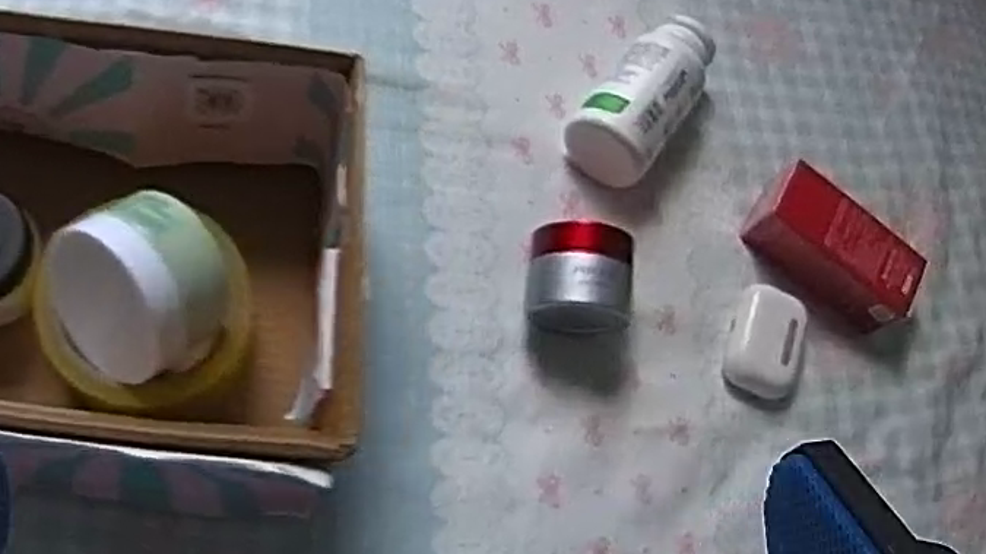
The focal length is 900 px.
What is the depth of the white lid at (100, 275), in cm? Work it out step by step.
Actual span ≈ 6.7 cm
Opposite edges: (67, 225), (163, 370)
Span in the image = √((163 - 67)² + (370 - 225)²) = 174 px
Depth = focal length · actual span / span in the image = 900 · 6.7 / 174 = 34.7 cm
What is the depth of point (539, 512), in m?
0.387
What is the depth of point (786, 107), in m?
0.514
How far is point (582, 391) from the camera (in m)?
0.420
